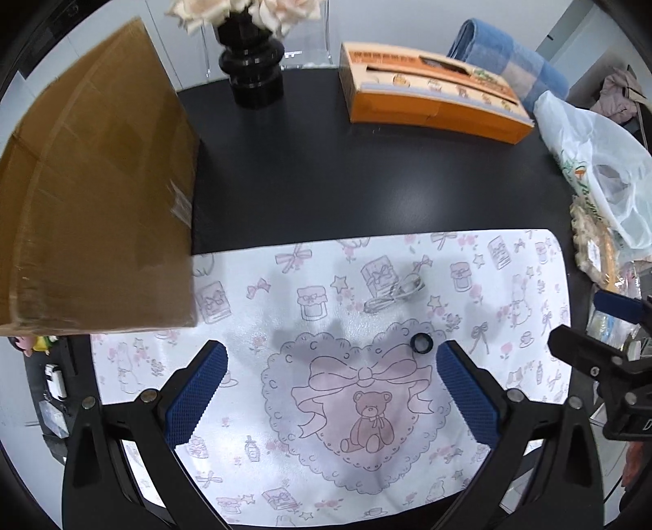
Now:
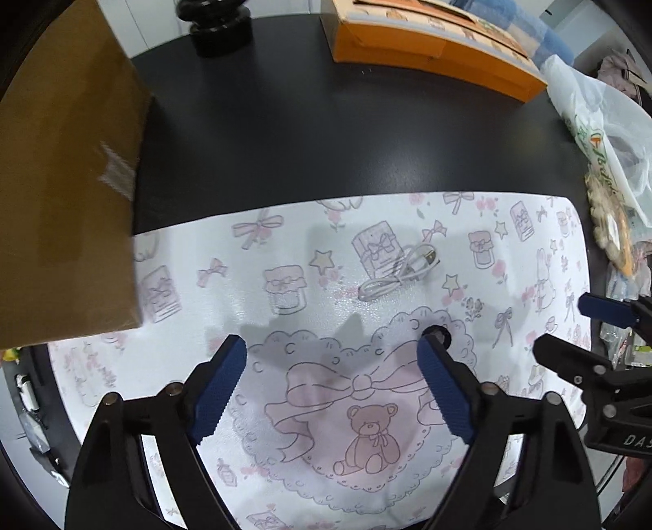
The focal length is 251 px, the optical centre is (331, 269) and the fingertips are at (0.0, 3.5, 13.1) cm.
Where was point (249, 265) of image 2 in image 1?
[286, 284]
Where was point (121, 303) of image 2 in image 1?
[184, 307]
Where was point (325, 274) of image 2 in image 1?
[341, 293]
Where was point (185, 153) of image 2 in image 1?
[234, 194]
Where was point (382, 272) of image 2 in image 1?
[382, 292]
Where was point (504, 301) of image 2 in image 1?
[480, 317]
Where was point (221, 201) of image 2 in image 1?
[263, 235]
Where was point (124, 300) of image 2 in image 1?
[186, 305]
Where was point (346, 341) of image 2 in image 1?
[354, 341]
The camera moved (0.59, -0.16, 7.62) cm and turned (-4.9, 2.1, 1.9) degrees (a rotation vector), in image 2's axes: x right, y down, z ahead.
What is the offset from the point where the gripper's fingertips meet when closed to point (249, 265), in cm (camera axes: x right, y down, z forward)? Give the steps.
Same point in image 1: (286, 284)
Lens distortion: too large to triangulate
Estimated depth ~ 18.2 cm
Right of the camera ~ -6.2 cm
Down from the camera ~ -0.4 cm
Offset = (right, down, depth) - fingertips = (-6.2, -0.4, 18.2) - (0.0, 3.5, 13.1) = (-6.2, -3.9, 5.1) cm
Would closing now pinch that exact spot? no
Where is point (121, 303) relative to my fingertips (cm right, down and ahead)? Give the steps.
Same point in image 1: (184, 307)
Lens distortion: too large to triangulate
Estimated depth ~ 13.8 cm
Right of the camera ~ -15.7 cm
Down from the camera ~ 2.5 cm
Offset = (right, down, depth) - fingertips = (-15.7, 2.5, 13.8) - (0.0, 3.5, 13.1) = (-15.7, -1.0, 0.7) cm
Would closing now pinch that exact spot? no
